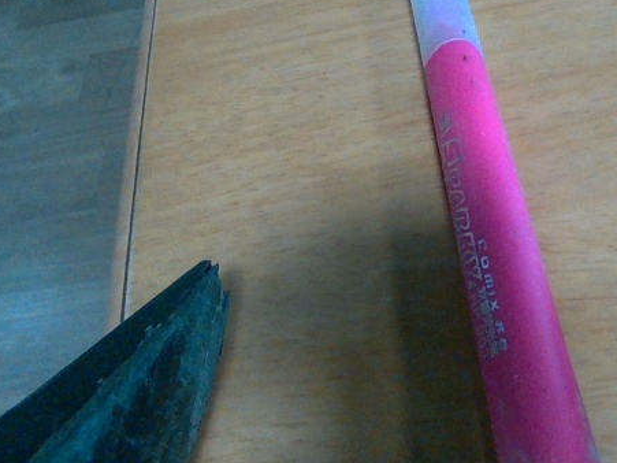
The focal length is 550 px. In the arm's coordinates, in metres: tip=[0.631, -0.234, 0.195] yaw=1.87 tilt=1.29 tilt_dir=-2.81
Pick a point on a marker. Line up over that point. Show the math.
Marker: at (495, 236)
Where the gripper would land: (435, 319)
Error right in the picture ≈ 0.012 m
Error up in the picture ≈ 0.008 m
Picture right, in the arm's axes = (cos(yaw), sin(yaw)) = (cos(1.87), sin(1.87)) = (-0.295, 0.956)
Picture up, in the arm's axes = (-sin(yaw), cos(yaw)) = (-0.956, -0.295)
Move = error right * picture right + error up * picture up = 0.012 * (-0.295, 0.956) + 0.008 * (-0.956, -0.295) = (-0.011, 0.009) m
Target = tip + move = (0.631, -0.234) + (-0.011, 0.009) = (0.620, -0.225) m
Distance to move = sqrt((-0.011)^2 + 0.009^2) = 0.014 m
Lined up to begin with (within 0.02 m)? 0.014 < 0.02, so yes
